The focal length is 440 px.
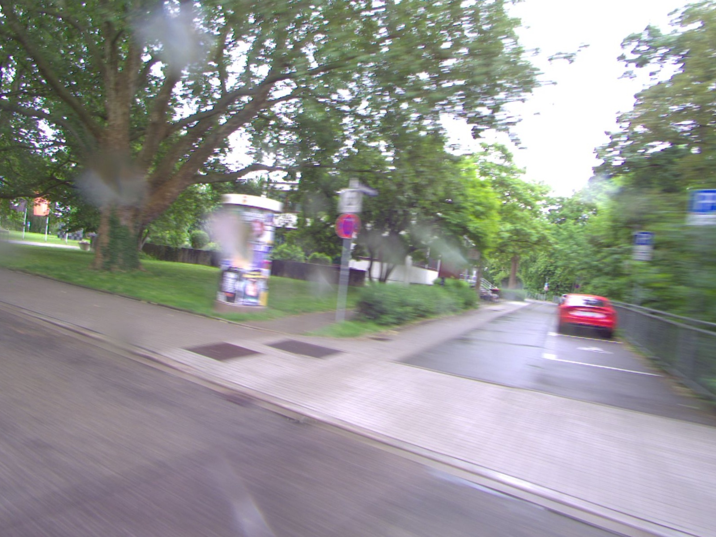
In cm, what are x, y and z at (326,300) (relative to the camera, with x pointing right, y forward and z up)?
(-127, 1741, -121)

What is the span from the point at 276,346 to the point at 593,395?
524cm

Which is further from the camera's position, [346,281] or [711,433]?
[346,281]

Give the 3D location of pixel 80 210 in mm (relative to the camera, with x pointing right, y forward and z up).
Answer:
(-21278, 33086, 4279)

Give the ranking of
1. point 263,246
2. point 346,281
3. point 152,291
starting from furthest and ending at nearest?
point 346,281 > point 152,291 > point 263,246

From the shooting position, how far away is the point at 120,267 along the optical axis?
1523 cm

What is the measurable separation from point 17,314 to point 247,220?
496 cm

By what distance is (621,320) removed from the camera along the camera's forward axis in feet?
55.4

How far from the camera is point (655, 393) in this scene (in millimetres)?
7457

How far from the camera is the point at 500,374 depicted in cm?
765

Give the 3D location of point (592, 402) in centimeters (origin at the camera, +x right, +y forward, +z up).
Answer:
(336, 645, -186)

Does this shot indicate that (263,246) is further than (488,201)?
No

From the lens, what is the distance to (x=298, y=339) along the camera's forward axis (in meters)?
9.03

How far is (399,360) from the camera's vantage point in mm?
8171

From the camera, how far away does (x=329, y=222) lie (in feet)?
92.7

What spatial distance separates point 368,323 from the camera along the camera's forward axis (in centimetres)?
1221

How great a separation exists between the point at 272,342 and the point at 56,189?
2692cm

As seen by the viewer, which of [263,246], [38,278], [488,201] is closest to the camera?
[263,246]

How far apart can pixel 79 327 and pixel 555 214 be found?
51255 mm

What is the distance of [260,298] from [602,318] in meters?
11.5

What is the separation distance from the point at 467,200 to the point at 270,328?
15498 millimetres

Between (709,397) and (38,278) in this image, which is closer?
(709,397)

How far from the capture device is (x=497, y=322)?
17.9 m
